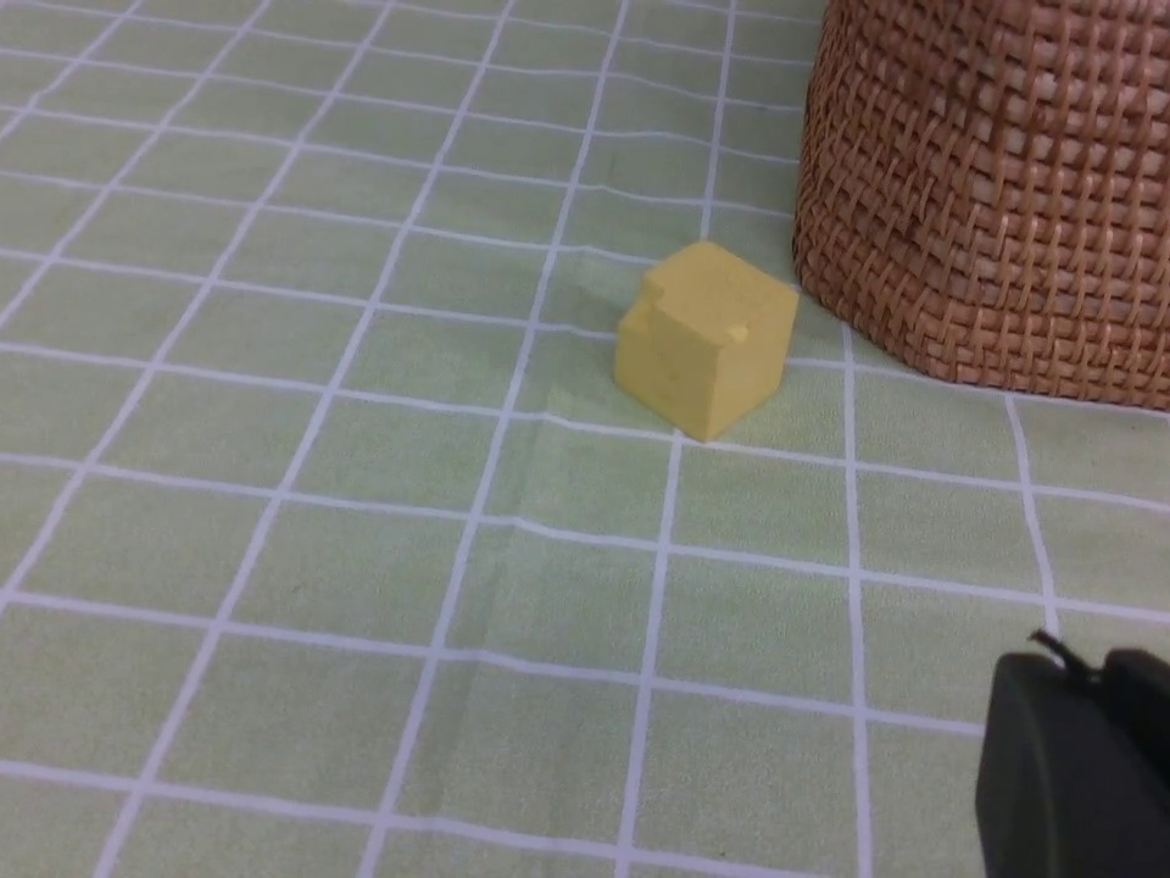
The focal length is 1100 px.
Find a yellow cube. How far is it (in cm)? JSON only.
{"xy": [703, 338], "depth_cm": 28.5}
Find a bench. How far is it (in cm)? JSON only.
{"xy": [355, 548], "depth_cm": 26.9}
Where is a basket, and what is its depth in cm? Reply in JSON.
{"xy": [1121, 195], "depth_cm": 28.3}
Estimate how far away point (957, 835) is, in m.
0.229
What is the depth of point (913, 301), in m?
0.321
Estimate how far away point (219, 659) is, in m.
0.243
